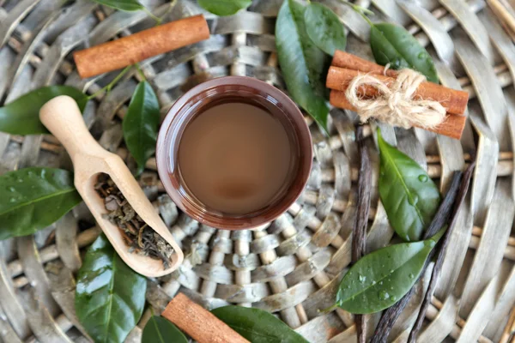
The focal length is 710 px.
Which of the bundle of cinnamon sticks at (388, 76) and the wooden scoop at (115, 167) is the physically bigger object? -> Going with the wooden scoop.
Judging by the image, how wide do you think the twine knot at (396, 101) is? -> I'd estimate 1.2 in.
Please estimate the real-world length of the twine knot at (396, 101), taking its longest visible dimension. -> Approximately 2.1 in.
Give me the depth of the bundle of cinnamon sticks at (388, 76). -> Somewhere near 15.5 in.
